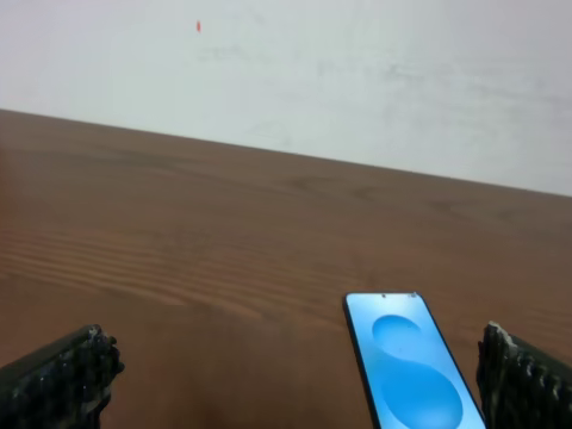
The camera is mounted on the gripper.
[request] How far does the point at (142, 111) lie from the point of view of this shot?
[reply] 61.2 cm.
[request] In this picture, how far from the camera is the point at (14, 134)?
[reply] 57.3 cm.
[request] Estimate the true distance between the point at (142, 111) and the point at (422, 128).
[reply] 43.0 cm.
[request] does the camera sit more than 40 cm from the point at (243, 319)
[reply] No.
